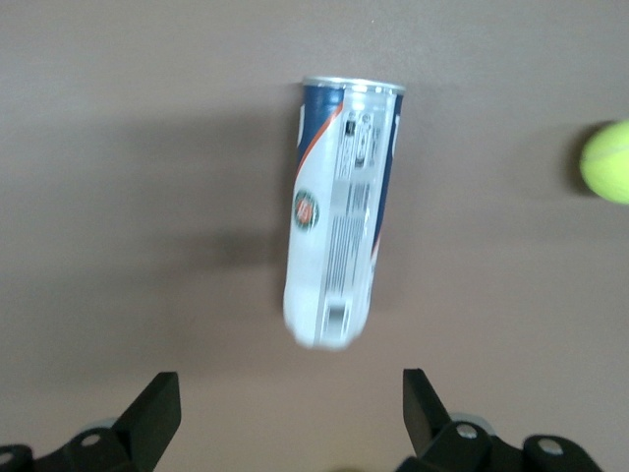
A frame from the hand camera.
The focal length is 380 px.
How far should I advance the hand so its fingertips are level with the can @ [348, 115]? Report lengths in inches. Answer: 3.5 inches
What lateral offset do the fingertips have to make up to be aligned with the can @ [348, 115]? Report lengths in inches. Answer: right: 1.2 inches
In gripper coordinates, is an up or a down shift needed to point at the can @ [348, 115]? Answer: up
